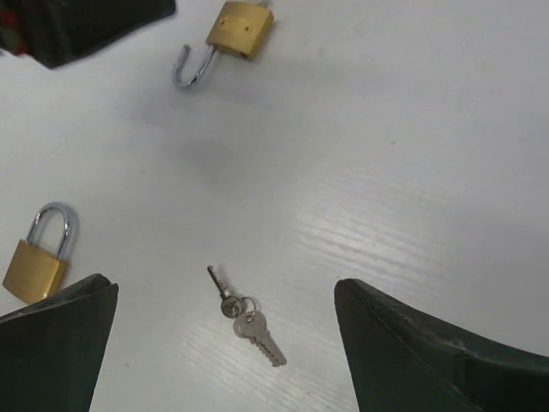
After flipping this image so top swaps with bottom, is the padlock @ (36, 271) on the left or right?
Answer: left
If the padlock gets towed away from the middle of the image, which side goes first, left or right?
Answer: left
